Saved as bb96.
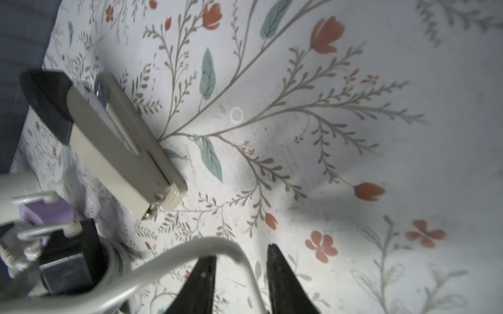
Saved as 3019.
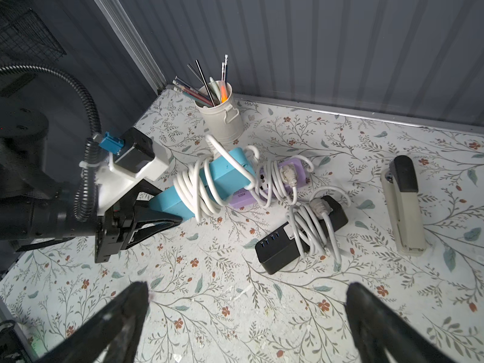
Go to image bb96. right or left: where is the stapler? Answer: left
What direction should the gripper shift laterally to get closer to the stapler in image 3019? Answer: right
